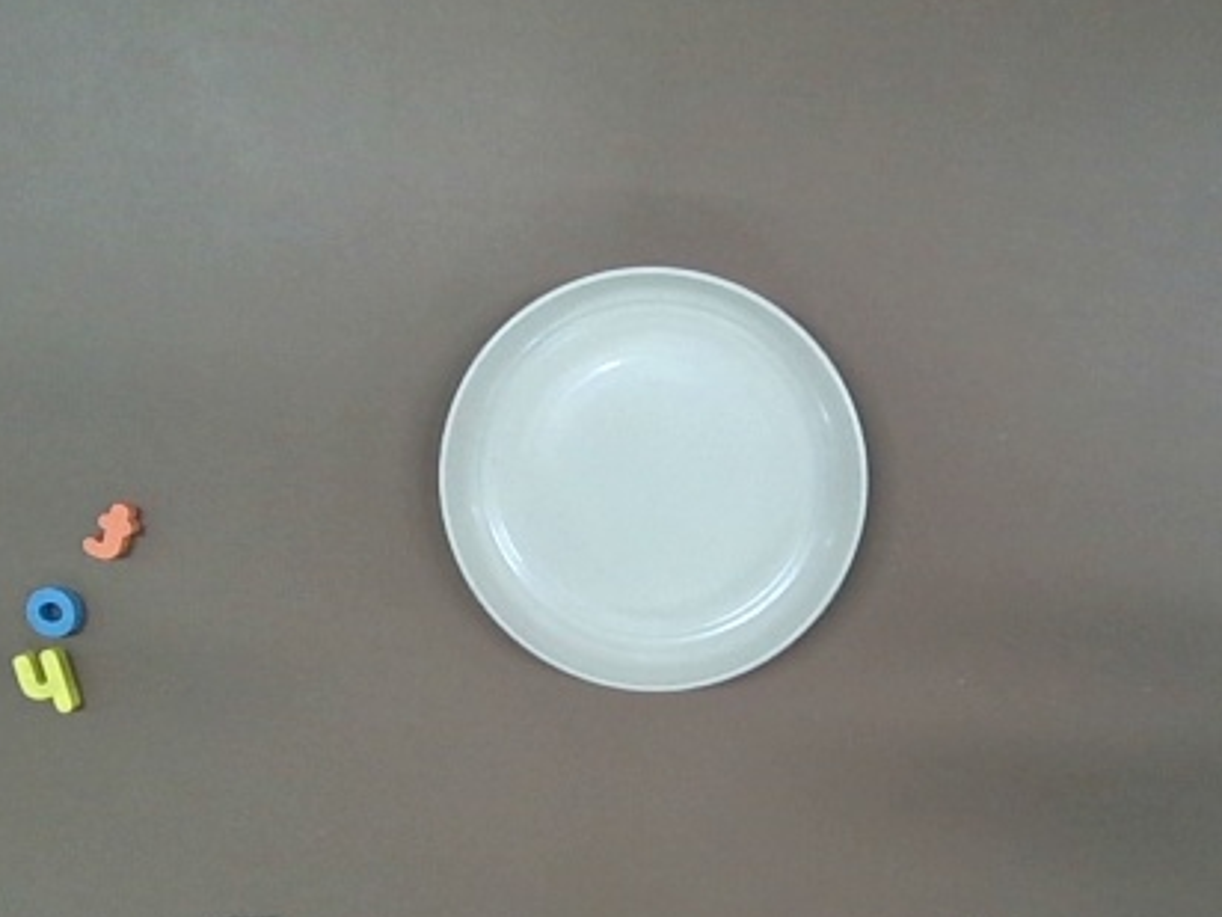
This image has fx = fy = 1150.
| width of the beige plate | 203 millimetres |
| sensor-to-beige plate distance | 556 millimetres |
